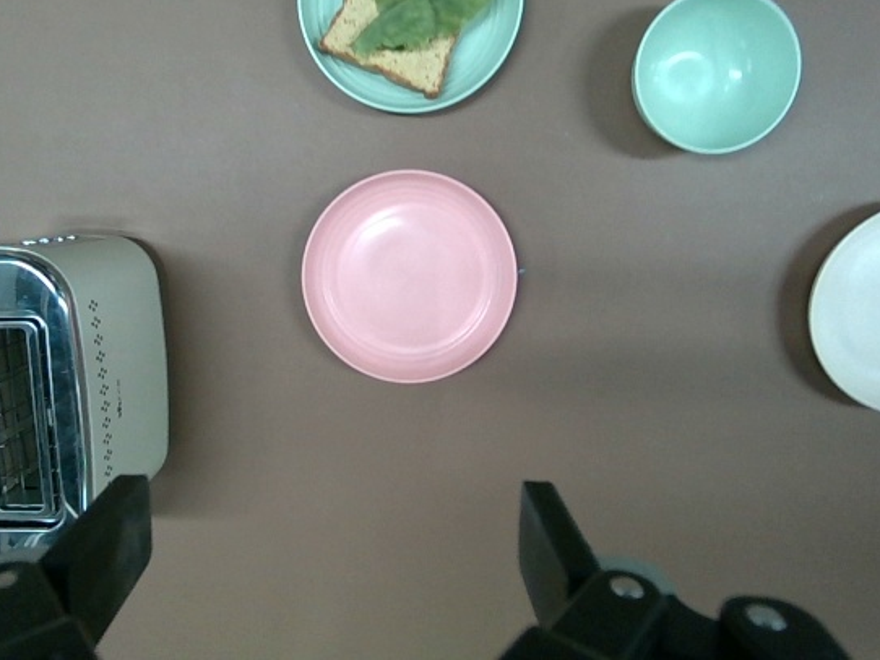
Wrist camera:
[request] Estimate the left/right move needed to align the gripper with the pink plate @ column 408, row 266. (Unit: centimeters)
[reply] right by 4.1 cm
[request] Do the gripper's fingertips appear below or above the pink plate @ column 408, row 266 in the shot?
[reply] below
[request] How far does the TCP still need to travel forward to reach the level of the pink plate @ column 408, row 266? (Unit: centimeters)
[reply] roughly 44.4 cm
